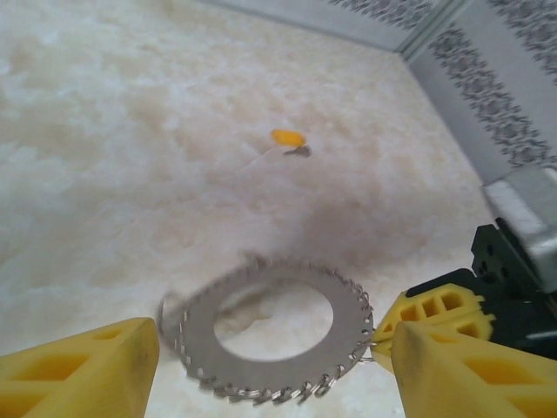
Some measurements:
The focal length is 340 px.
<question>From this vantage point, how far off is point (365, 216) in inches?</question>
<answer>The camera is 17 inches from point (365, 216).</answer>
<question>Kindly provide the distance between point (421, 16) and point (38, 240). Use inches.</question>
<answer>Close to 33 inches.</answer>
<question>What distance separates point (138, 161) from the camera in inches?</question>
<answer>Roughly 12 inches from the viewpoint.</answer>
<question>how far is it point (147, 365) to point (138, 161)
Use inches.</question>
<answer>I get 10 inches.</answer>
<question>What distance separates point (38, 240) from the camera in inches?</question>
<answer>I'd say 10 inches.</answer>
<question>Which sits further from the lens, point (132, 332) or point (421, 16)?</question>
<answer>Point (421, 16), I'd say.</answer>
<question>Say the depth of point (384, 279). Use inches.</question>
<answer>Somewhere near 16 inches.</answer>
<question>From where this photo was taken, how far away is point (147, 365) in inches?</question>
<answer>Somewhere near 4 inches.</answer>
